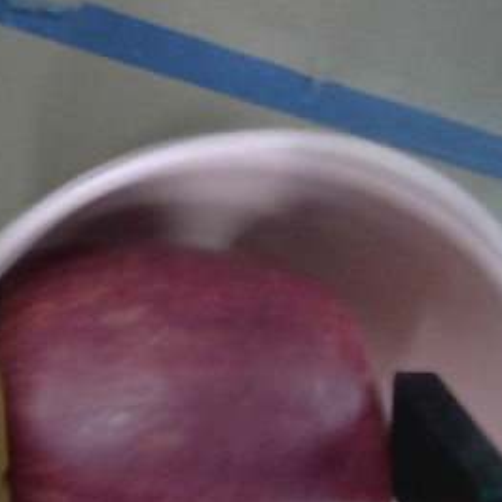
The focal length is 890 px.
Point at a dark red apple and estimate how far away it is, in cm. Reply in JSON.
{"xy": [197, 465], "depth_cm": 14.1}
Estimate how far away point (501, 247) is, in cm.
21.4
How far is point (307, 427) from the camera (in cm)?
14.7
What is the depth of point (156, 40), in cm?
19.0
